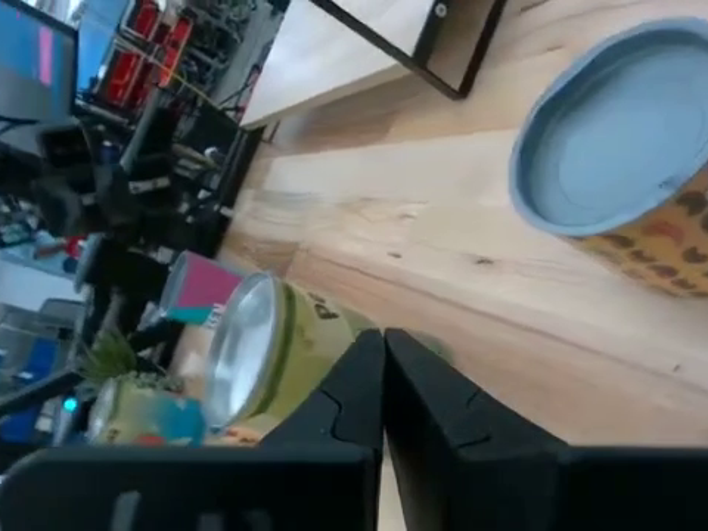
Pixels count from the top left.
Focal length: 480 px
What distance is the yellow-green can near (251, 354) from the camera at in millimetres?
Approximately 188 mm.
Find a yellow can and give the pixel.
(642, 148)
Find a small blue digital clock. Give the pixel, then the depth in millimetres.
I'd need a view that shows the small blue digital clock, and this one doesn't.
Nearer to camera: point (115, 192), or point (679, 145)?
Point (679, 145).
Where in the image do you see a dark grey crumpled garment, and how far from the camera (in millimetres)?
This image doesn't seem to have a dark grey crumpled garment in it.
Is point (425, 177) more distant from the camera than 700 mm? True or false?
False.
